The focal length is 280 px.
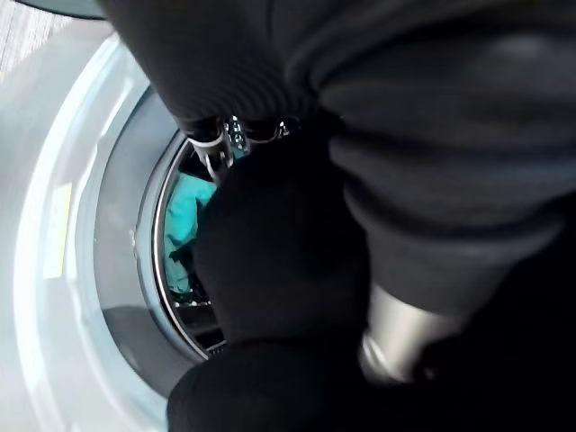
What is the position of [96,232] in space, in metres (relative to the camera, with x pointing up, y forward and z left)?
(0.000, 0.265, 0.187)

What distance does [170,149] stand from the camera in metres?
0.291

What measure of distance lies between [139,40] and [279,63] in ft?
0.106

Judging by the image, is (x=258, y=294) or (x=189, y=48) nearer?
(x=189, y=48)

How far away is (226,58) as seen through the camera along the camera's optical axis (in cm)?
6.5

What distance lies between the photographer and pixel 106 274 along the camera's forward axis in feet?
0.849

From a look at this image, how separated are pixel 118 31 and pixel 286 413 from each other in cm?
10.3

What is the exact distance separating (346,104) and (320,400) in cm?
7.6

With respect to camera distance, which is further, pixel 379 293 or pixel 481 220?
pixel 379 293

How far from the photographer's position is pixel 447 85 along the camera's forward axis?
0.156 ft

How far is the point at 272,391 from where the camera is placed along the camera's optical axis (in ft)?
0.272

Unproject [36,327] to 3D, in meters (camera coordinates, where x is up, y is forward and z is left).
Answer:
(-0.078, 0.228, 0.212)

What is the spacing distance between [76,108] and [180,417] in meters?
0.298

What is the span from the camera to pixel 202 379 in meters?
0.098

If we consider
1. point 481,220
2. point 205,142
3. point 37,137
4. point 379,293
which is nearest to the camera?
point 481,220

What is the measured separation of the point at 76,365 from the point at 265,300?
214 millimetres

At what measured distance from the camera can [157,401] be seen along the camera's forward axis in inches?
7.81

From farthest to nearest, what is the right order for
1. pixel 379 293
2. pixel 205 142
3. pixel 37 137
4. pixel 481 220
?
pixel 37 137 → pixel 205 142 → pixel 379 293 → pixel 481 220

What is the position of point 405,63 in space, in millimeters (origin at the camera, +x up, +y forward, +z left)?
(30, 49, -19)

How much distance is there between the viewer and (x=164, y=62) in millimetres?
69

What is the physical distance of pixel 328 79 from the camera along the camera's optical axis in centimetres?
6.1

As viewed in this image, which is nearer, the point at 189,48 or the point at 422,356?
the point at 189,48

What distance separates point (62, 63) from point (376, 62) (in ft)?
1.115
